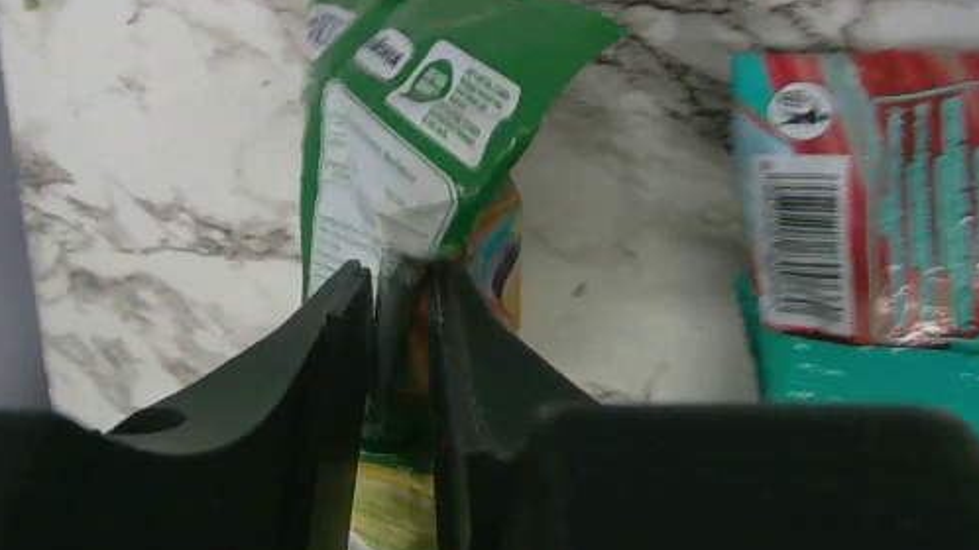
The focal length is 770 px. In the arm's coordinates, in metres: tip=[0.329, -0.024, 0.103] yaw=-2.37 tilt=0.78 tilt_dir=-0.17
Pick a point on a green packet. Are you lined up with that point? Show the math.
Green packet: at (390, 120)
Going straight down, the gripper lands at: (559, 173)
Error right in the picture ≈ -0.005 m
Error up in the picture ≈ 0.029 m
Picture right, in the arm's axes = (cos(yaw), sin(yaw)) = (cos(-2.37), sin(-2.37)) = (-0.717, -0.697)
Picture up, in the arm's axes = (-sin(yaw), cos(yaw)) = (0.697, -0.717)
Move = error right × picture right + error up × picture up = -0.005 × (-0.717, -0.697) + 0.029 × (0.697, -0.717) = (0.024, -0.017) m
New position = tip + move = (0.329, -0.024) + (0.024, -0.017) = (0.353, -0.041) m
Length of the move = √(0.024² + (-0.017)²) = 0.029 m
Lined up (within 0.02 m)? 0.029 ≥ 0.02, so no
